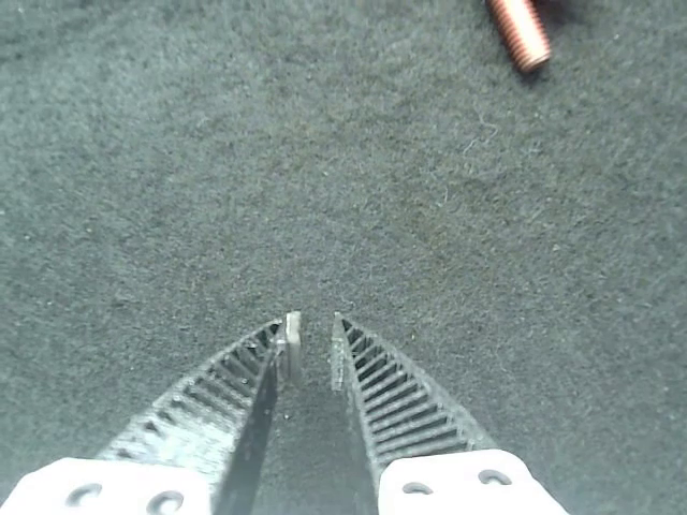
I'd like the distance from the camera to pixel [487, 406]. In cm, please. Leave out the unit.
14.8
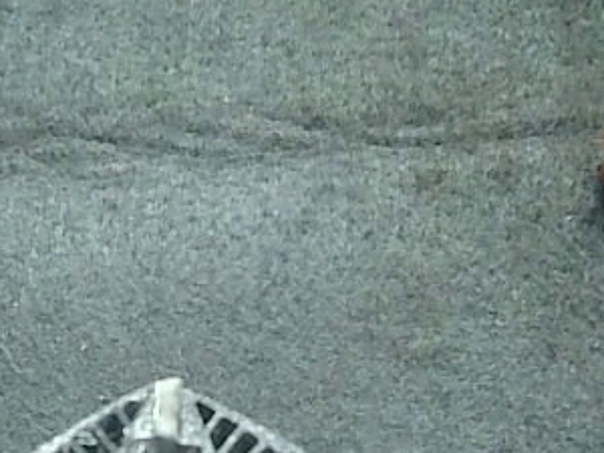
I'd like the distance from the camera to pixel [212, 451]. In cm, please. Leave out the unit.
11.5
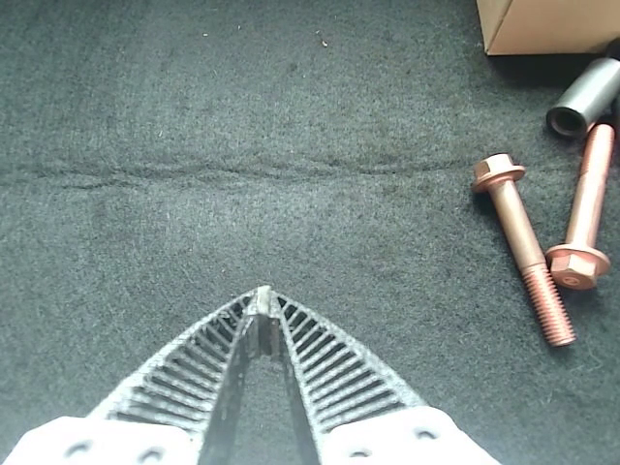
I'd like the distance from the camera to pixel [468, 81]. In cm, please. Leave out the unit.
20.7
